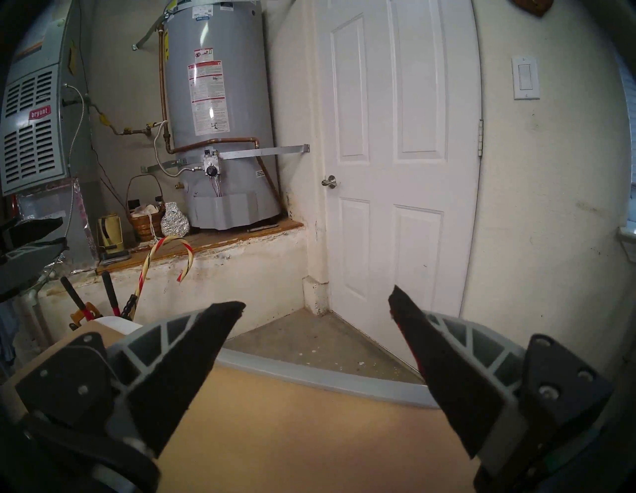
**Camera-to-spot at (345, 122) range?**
Approx. 1111 millimeters.

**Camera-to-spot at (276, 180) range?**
Approx. 1616 millimeters.

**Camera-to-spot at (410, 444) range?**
Approx. 175 millimeters.

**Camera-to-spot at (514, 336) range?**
Approx. 636 millimeters.

